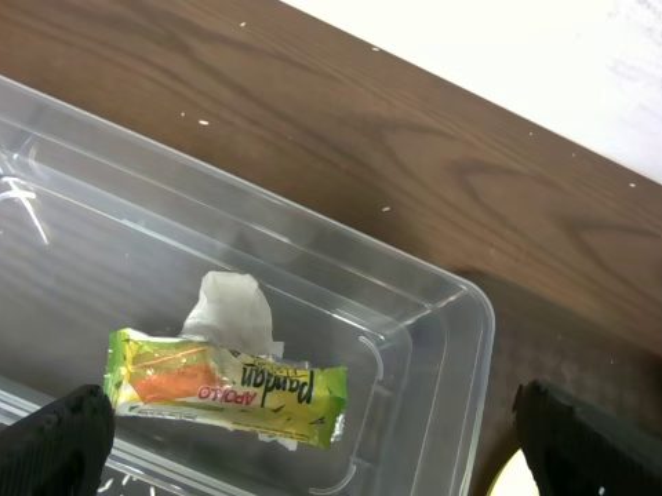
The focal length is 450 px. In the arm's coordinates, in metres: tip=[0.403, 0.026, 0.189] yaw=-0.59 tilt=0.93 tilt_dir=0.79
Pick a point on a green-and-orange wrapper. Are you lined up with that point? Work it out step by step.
Green-and-orange wrapper: at (177, 378)
Spot straight below the gripper: (229, 442)
Offset right in the image ≈ -0.034 m
Offset up in the image ≈ 0.030 m
Image right, in the arm's axes = (cos(yaw), sin(yaw)) = (cos(-0.59), sin(-0.59)) = (0.831, -0.556)
Image up, in the arm's axes = (-sin(yaw), cos(yaw)) = (0.556, 0.831)
Move = offset right · image right + offset up · image up = -0.034 · (0.831, -0.556) + 0.030 · (0.556, 0.831) = (-0.012, 0.044) m
New position = tip + move = (0.403, 0.026) + (-0.012, 0.044) = (0.391, 0.070) m
Length of the move = √((-0.012)² + 0.044²) = 0.046 m
Lined up (within 0.02 m)? 0.046 ≥ 0.02, so no
